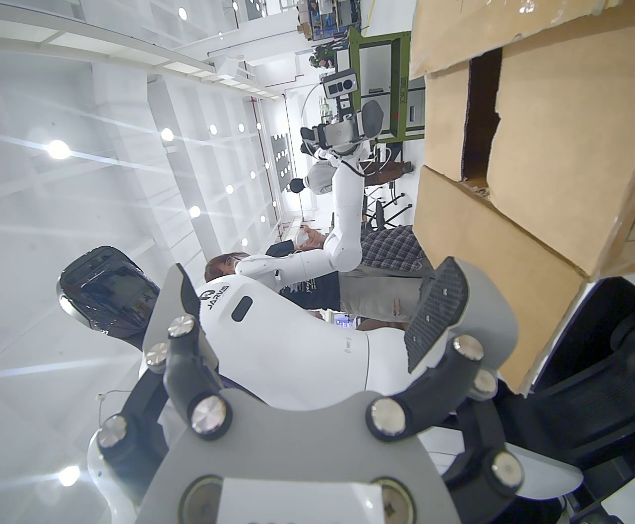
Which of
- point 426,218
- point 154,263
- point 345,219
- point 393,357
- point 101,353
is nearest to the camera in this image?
point 426,218

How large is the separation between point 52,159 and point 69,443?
3.913m

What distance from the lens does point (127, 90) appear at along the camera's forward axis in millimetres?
3939

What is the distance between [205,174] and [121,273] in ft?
17.844

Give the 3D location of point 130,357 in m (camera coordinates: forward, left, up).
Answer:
(3.650, 2.846, -1.659)

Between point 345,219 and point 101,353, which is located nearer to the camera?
point 345,219

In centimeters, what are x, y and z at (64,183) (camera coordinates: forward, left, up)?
(318.8, 352.1, 100.6)

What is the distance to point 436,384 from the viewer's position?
0.204 feet

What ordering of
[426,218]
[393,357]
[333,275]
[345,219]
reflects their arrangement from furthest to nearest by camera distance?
[333,275]
[345,219]
[393,357]
[426,218]

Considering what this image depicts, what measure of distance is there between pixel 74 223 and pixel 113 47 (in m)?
2.836

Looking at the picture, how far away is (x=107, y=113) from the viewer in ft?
12.155

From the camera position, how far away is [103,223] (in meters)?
3.649

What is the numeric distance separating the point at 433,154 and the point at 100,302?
0.680 metres

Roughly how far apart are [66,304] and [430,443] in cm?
75.5

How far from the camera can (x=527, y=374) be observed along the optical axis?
159mm

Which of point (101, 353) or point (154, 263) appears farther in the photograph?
point (154, 263)

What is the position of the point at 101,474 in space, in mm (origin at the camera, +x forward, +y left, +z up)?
(279, 277, -295)

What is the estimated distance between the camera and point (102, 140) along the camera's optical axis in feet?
12.114

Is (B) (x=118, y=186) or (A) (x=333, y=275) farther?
(B) (x=118, y=186)

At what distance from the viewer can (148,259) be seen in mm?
4326

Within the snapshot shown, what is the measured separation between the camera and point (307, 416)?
5.8 centimetres

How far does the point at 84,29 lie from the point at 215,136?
2.838 meters

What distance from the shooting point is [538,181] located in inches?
5.34
